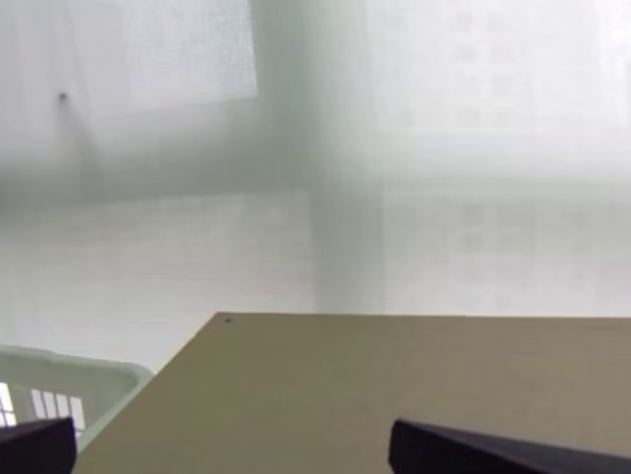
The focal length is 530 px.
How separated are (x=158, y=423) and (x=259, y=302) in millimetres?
294

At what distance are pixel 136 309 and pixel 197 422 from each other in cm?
33.8

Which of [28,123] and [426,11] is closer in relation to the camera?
[426,11]

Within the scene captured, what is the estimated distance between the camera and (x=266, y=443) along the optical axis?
1.117 ft

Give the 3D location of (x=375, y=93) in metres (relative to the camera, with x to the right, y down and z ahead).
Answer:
(0.070, -0.161, 0.585)

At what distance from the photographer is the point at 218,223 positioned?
633 millimetres

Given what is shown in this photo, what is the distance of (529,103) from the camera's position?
0.564 meters

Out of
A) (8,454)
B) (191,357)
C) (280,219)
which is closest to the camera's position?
(8,454)

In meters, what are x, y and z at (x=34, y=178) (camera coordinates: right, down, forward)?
(-0.374, -0.087, 0.647)

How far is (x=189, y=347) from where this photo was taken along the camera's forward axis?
506 millimetres

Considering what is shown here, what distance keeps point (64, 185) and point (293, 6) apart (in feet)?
1.205

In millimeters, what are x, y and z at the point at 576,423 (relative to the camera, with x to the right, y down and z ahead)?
(193, 126, 336)

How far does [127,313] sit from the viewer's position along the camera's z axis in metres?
0.672

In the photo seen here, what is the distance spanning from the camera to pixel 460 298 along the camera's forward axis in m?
0.625

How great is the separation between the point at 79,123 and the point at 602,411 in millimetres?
644

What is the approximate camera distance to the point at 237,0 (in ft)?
1.868

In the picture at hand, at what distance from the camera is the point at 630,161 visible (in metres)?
0.558

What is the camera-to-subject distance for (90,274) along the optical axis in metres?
0.667

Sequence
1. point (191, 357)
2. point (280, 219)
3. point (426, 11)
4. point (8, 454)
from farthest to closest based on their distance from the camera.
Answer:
point (280, 219), point (426, 11), point (191, 357), point (8, 454)

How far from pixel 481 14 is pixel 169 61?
36.4cm

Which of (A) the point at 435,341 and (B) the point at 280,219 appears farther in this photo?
(B) the point at 280,219

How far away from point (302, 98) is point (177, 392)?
0.351 meters

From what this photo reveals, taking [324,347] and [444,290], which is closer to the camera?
[324,347]
